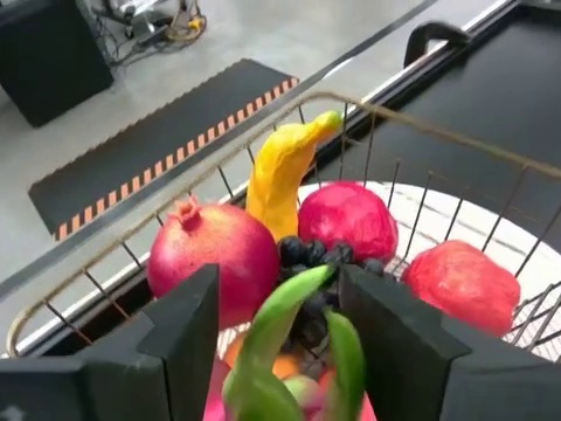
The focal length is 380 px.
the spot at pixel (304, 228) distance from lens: 28.9 centimetres
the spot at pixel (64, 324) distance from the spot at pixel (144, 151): 162.9 centimetres
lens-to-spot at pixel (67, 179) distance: 177.0 centimetres
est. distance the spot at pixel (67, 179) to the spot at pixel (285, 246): 185.8 centimetres
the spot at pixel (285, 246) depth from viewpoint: 25.0 centimetres
